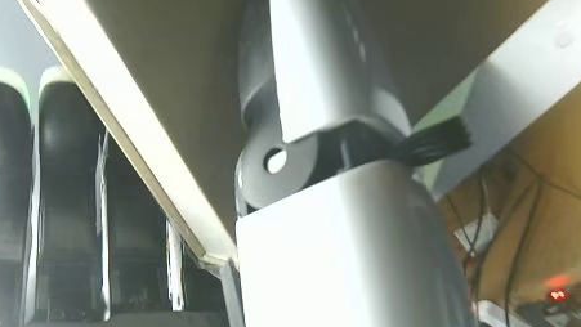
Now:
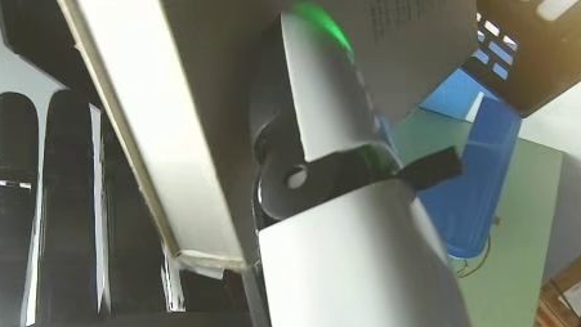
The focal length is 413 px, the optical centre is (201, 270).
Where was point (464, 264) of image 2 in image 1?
hidden
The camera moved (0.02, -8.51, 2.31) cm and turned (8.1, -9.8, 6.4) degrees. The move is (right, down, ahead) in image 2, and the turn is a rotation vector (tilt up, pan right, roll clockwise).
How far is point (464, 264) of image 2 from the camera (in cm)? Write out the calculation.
Match in image 1: hidden, so can't triangulate
Estimated depth ≈ 28.6 cm
